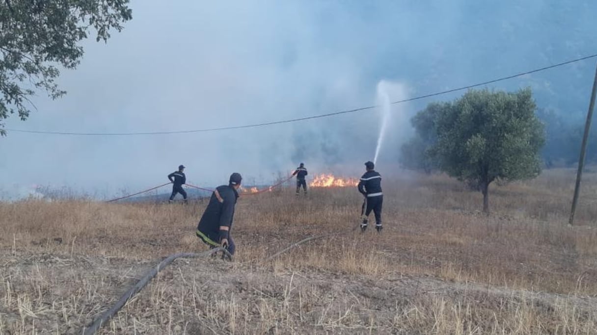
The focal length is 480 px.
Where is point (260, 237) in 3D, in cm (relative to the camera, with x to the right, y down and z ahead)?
(-93, 173, 1186)

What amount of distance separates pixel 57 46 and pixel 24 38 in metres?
0.62

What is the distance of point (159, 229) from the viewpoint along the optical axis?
12.9 metres

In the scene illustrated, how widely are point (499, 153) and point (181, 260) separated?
17.2 metres

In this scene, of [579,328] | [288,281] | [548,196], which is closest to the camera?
[579,328]

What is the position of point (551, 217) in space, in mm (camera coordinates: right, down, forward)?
(10131, 2005, 19250)

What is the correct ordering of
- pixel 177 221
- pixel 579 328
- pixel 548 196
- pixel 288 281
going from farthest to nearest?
pixel 548 196
pixel 177 221
pixel 288 281
pixel 579 328

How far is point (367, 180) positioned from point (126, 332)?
29.6ft

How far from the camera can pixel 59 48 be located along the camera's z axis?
989 cm

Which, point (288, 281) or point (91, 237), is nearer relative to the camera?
point (288, 281)

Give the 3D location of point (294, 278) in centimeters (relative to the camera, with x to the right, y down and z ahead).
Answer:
(-5, 140, 604)

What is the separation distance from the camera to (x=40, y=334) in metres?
4.18

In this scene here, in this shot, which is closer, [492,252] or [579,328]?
[579,328]

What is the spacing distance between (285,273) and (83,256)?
2.95 m

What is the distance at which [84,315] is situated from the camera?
15.0 feet

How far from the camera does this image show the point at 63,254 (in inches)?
268

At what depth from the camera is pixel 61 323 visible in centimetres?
440

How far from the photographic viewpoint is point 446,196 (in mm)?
25297

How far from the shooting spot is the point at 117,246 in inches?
388

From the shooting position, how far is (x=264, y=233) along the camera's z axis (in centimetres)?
1264

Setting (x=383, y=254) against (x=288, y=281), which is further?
(x=383, y=254)

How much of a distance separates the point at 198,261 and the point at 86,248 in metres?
3.52

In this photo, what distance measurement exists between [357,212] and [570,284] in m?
8.63
